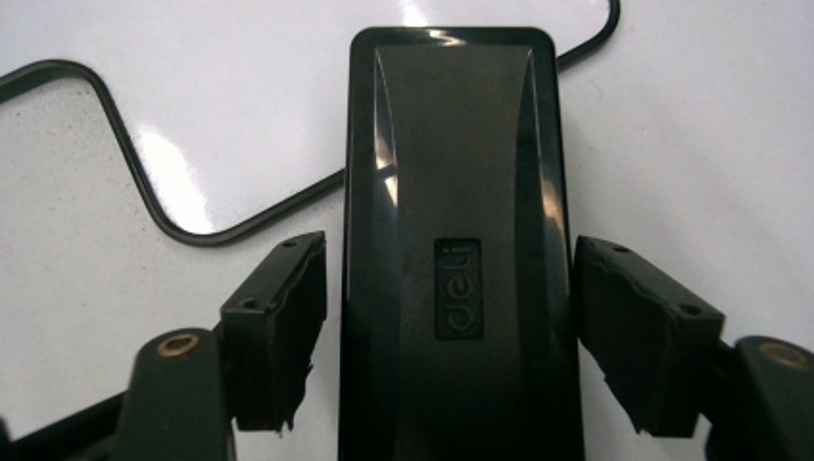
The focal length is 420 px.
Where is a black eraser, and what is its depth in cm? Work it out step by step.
Location: (452, 241)
Edges: (346, 244), (567, 242)
Apparent span = √((567 - 346)² + (244 - 242)²) = 221 px
Physical span ≈ 4.5 cm
Distance from the camera = focal length × physical span / apparent span = 420 × 4.5 / 221 = 8.6 cm
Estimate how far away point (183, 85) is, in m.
0.13
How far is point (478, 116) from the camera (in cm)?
9.6
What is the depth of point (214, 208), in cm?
12.2
